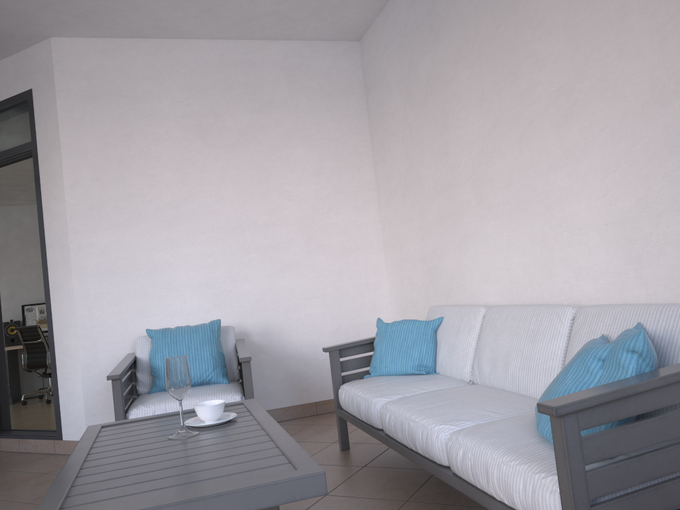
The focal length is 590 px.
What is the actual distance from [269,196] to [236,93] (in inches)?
32.2

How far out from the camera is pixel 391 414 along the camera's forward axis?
8.44 ft

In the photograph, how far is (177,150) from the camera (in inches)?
169

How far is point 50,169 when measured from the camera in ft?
13.6

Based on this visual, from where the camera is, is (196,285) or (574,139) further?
(196,285)

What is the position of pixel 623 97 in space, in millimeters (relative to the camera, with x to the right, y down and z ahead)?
(1062, -589, 2208)

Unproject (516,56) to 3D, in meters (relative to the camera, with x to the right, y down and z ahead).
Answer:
(0.84, -0.95, 2.81)

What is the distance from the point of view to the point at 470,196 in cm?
334

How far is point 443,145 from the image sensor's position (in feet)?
11.8

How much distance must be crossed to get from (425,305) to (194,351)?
1564mm

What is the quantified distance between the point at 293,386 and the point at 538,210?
7.87 feet

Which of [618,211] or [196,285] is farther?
[196,285]

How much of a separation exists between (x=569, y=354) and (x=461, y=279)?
1.33 meters

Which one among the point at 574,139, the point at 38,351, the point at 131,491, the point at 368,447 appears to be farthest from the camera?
the point at 38,351

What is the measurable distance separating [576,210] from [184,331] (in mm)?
2503

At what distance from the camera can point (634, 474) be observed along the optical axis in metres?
1.48

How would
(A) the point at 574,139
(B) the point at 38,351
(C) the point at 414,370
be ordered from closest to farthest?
(A) the point at 574,139 < (C) the point at 414,370 < (B) the point at 38,351

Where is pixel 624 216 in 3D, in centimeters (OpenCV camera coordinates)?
(109, -15, 226)

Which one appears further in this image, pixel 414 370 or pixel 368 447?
pixel 368 447

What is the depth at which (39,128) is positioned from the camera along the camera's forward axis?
4.19 metres

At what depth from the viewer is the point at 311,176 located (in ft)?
15.0

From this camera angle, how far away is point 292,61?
15.1 feet

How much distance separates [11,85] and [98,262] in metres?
1.52
